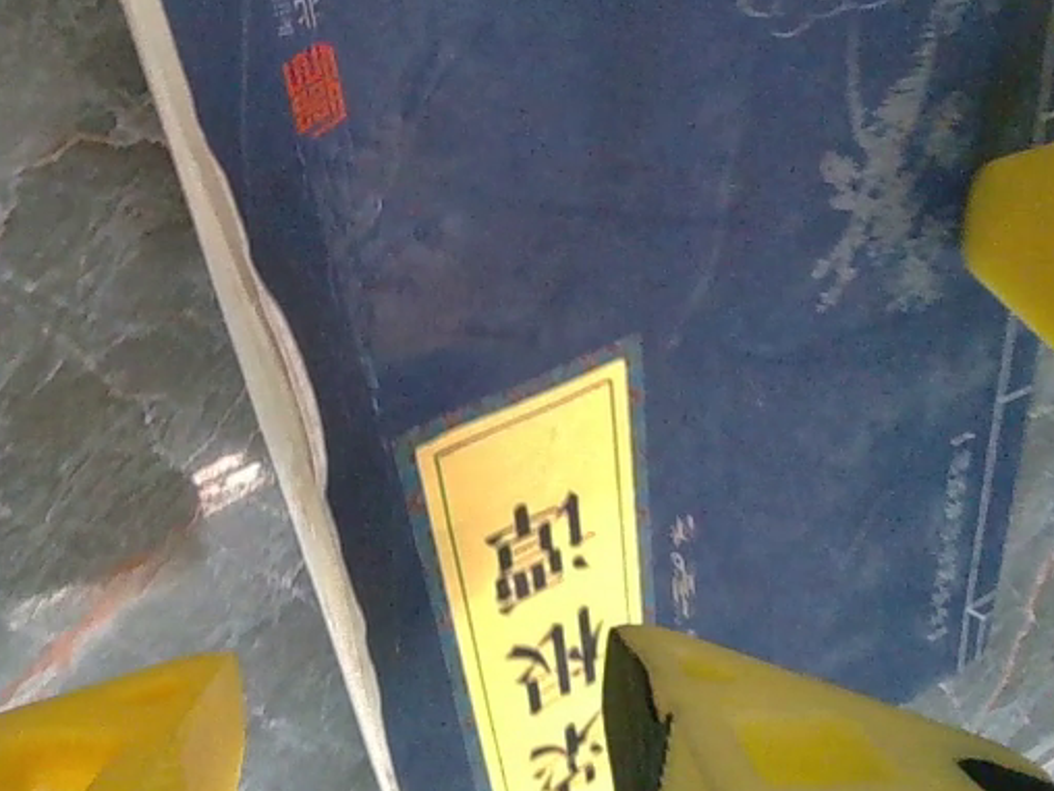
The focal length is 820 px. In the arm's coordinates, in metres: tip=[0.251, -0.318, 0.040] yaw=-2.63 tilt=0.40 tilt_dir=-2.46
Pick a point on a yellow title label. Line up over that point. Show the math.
Yellow title label: pixel (555, 617)
Where the gripper would land: (384, 605)
Gap right in the picture: about 0.026 m
Gap up in the picture: about -0.010 m
Picture right, in the arm's axes = (cos(yaw), sin(yaw)) = (cos(-2.63), sin(-2.63)) = (-0.872, -0.490)
Picture up, in the arm's axes = (-sin(yaw), cos(yaw)) = (0.490, -0.872)
Move = gap right * picture right + gap up * picture up = 0.026 * (-0.872, -0.490) + (-0.010) * (0.490, -0.872) = (-0.028, -0.004) m
Target = tip + move = (0.251, -0.318) + (-0.028, -0.004) = (0.223, -0.322) m
Distance to move = sqrt((-0.028)^2 + (-0.004)^2) = 0.028 m
Lined up to begin with (within 0.02 m)? 0.028 >= 0.02, so no
